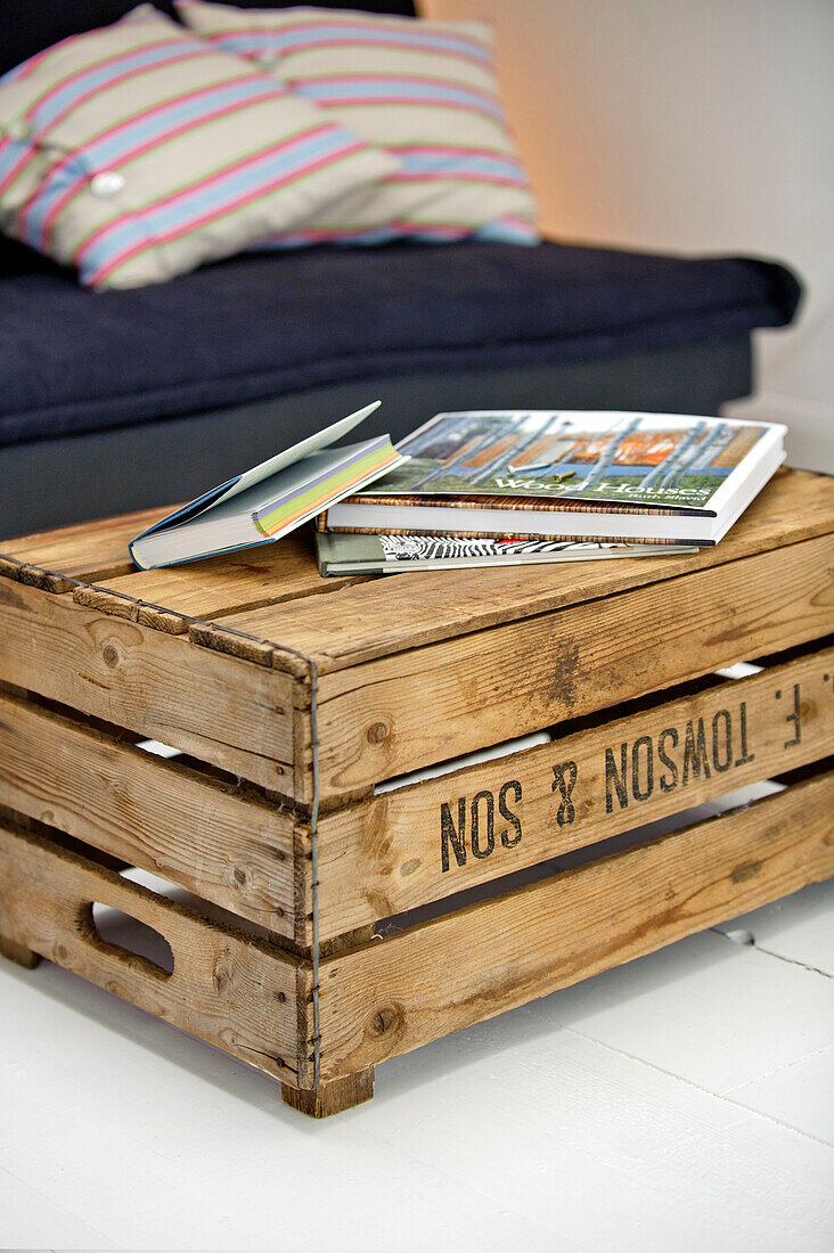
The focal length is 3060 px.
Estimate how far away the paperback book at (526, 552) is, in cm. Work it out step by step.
Endpoints: (317, 552), (696, 552)
Actual span: about 24.7 cm
Span in pixels = 696 - 317 = 379 px
Depth = focal length * actual span / span in pixels = 3060 * 24.7 / 379 = 199.4 cm
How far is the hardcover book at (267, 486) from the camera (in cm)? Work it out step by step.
Endpoints: (139, 569), (388, 435)
Actual span: about 18.3 cm
Span in pixels = sqrt((388 - 139)^2 + (569 - 435)^2) = 283 px
Depth = focal length * actual span / span in pixels = 3060 * 18.3 / 283 = 197.9 cm
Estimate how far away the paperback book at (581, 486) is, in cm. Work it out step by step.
Endpoints: (322, 524), (782, 428)
Actual span: about 31.1 cm
Span in pixels = sqrt((782 - 322)^2 + (524 - 428)^2) = 470 px
Depth = focal length * actual span / span in pixels = 3060 * 31.1 / 470 = 202.5 cm
